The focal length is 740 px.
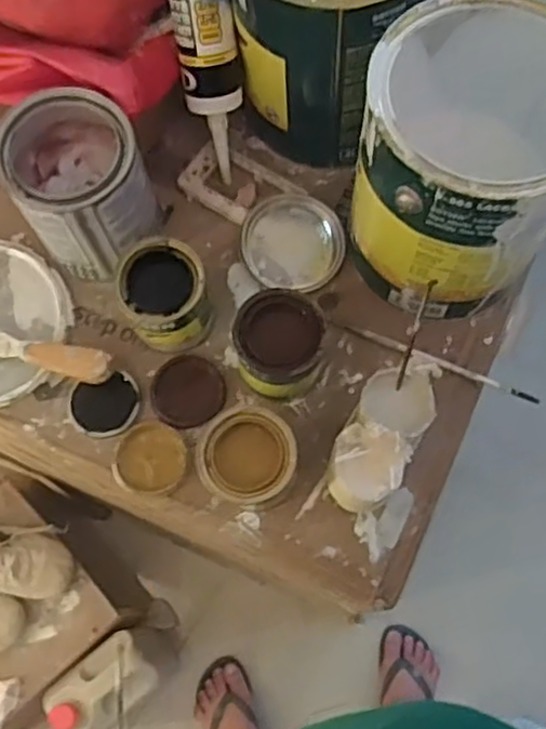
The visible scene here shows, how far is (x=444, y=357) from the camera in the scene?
0.633m

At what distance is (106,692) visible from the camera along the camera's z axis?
114.8 cm

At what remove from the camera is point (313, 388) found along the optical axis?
62.6 cm

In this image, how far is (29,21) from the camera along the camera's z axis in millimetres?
584

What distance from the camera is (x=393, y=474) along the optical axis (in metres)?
0.543

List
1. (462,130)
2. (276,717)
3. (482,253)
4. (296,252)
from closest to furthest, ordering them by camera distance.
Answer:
1. (482,253)
2. (462,130)
3. (296,252)
4. (276,717)

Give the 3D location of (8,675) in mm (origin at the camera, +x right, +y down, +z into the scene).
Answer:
(-419, 492, 1178)

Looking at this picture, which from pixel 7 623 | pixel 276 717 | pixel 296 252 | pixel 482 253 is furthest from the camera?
pixel 276 717

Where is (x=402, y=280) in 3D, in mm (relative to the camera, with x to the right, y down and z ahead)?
(106, -68, 596)

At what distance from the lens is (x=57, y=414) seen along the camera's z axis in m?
0.631

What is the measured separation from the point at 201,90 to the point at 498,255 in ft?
0.925

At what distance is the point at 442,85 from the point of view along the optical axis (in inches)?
22.98

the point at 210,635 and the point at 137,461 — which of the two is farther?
the point at 210,635

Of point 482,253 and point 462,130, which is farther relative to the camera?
point 462,130

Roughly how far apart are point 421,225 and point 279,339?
0.455 ft

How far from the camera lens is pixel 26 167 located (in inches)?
23.68

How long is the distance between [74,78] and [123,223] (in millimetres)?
116

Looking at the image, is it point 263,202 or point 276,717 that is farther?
point 276,717

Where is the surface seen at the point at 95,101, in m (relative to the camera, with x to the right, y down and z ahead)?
(-0.134, -0.199, 0.564)

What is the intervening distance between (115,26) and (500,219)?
355mm

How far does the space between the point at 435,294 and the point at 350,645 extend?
3.257 ft

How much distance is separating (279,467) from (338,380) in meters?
0.123

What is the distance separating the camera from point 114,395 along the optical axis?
2.067ft
